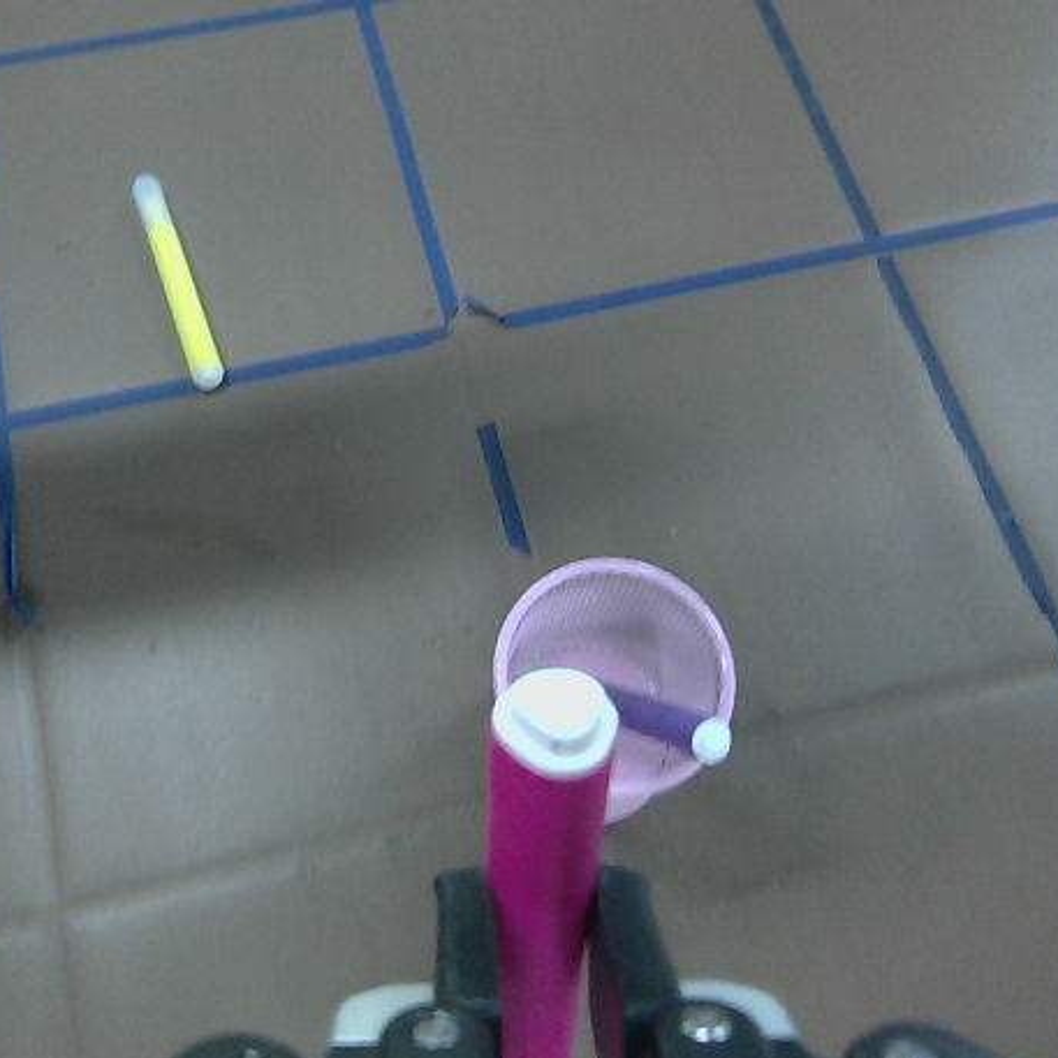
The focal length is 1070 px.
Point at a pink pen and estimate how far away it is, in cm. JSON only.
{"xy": [556, 716], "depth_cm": 12.9}
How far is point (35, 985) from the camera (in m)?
0.444
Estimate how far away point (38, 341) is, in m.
0.558
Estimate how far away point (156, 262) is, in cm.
57.5
